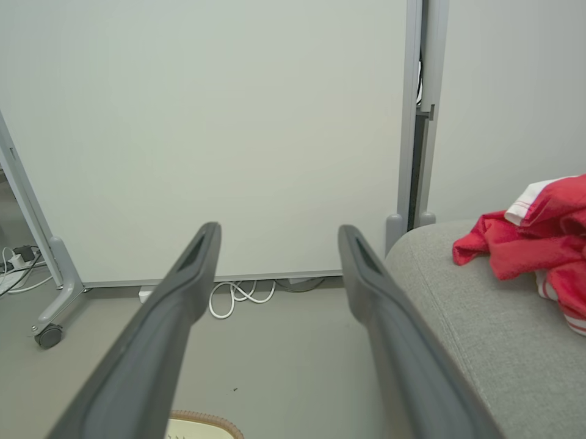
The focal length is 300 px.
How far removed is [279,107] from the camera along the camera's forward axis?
661 mm

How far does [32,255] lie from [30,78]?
0.87 metres

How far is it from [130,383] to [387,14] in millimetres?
716

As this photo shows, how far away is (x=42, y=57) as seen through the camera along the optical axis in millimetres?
622

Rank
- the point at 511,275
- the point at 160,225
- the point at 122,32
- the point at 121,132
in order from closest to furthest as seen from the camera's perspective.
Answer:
the point at 511,275 < the point at 122,32 < the point at 121,132 < the point at 160,225

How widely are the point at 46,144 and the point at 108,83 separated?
243 mm

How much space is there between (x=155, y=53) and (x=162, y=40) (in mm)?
31

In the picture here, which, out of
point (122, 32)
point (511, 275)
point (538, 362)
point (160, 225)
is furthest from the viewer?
point (160, 225)

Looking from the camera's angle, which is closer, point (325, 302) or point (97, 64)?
point (97, 64)

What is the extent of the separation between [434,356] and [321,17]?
679 millimetres

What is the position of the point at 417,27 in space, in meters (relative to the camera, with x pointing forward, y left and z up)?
(0.589, -0.248, 0.383)

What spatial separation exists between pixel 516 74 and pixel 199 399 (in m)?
0.95

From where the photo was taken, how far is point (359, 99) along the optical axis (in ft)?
2.14

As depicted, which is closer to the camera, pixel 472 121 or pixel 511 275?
pixel 511 275

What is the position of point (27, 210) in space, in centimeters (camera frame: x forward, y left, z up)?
(90.6, 85.9, 2.8)

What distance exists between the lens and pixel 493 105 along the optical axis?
2.114 feet

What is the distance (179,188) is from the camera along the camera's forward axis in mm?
751

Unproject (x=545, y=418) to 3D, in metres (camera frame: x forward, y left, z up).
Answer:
(0.209, -0.181, -0.143)

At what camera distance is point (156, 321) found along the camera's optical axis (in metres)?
0.07

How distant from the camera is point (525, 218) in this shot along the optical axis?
29.5 centimetres

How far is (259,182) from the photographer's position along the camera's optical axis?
29.07 inches

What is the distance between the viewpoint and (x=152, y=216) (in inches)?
30.93
